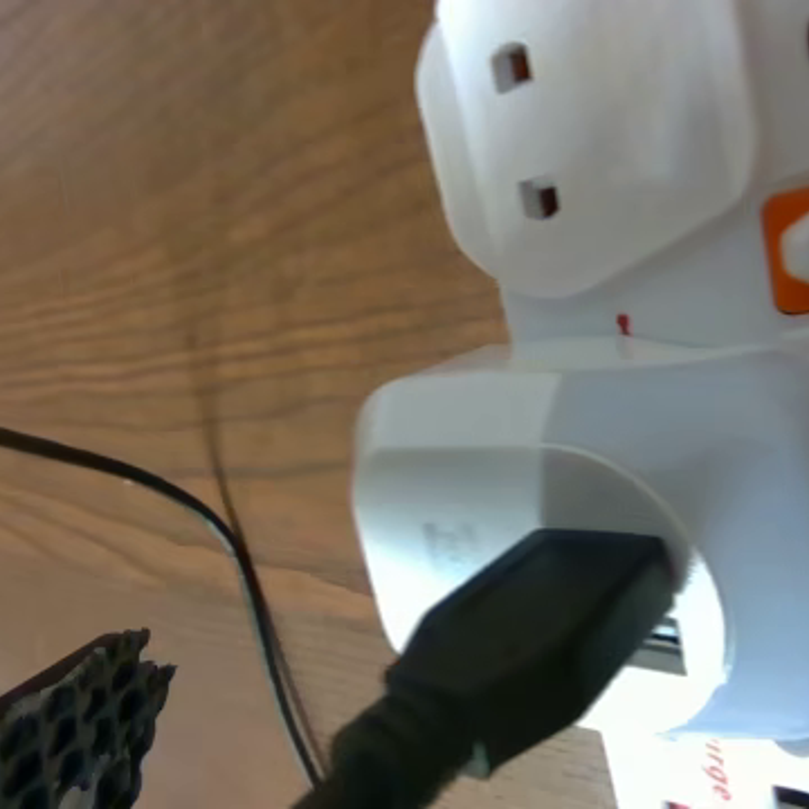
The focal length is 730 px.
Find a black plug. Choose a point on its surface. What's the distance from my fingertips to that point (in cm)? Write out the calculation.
Where the fingertips would meet: pixel (481, 669), depth ~ 9.5 cm
Black plug: pixel (526, 639), depth ~ 5.9 cm
Forward = object depth - fingertip depth = 5.9 - 9.5 = -3.6 cm
Right of the fingertips ~ 0.4 cm
Down from the fingertips ~ -1.6 cm
Straight-line distance = sqrt(forward**2 + right**2 + down**2) = sqrt((-3.6)**2 + 0.4**2 + (-1.6)**2) = 4.0 cm
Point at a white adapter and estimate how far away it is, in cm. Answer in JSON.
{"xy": [706, 156], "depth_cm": 8.9}
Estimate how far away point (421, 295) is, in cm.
15.9
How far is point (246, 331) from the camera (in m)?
0.199
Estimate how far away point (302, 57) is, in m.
0.158
